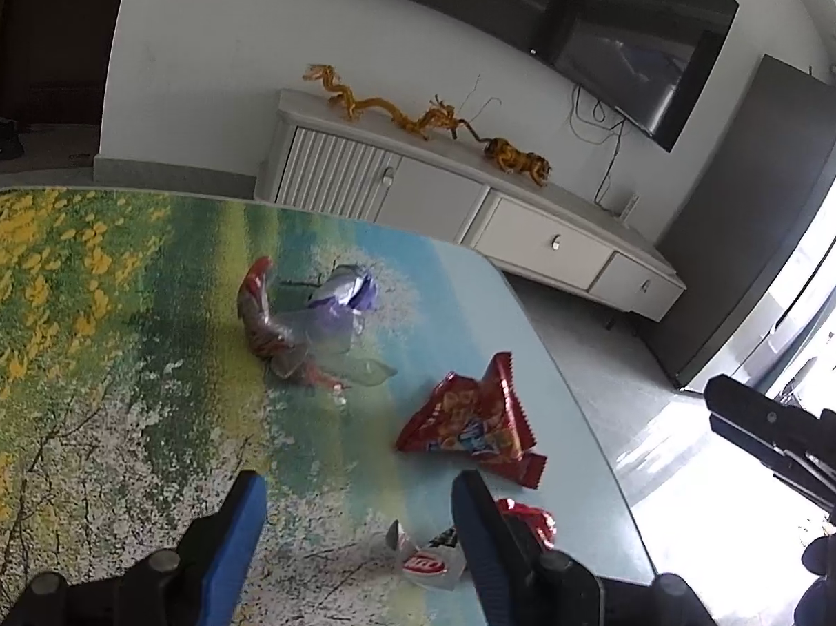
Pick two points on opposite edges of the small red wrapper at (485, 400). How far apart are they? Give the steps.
True span ≈ 6.1 cm
Endpoints: (470, 454), (499, 352)
Span in pixels = √((499 − 470)² + (454 − 352)²) = 106 px
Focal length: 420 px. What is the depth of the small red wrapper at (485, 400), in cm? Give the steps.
Distance = focal length × true span ÷ span in pixels = 420 × 6.1 ÷ 106 = 24.2 cm
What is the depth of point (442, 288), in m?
0.393
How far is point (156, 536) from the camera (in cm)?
16.8
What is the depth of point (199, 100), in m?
1.059
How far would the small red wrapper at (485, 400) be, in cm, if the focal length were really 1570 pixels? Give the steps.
Distance = focal length × true span ÷ span in pixels = 1570 × 6.1 ÷ 106 = 90.3 cm
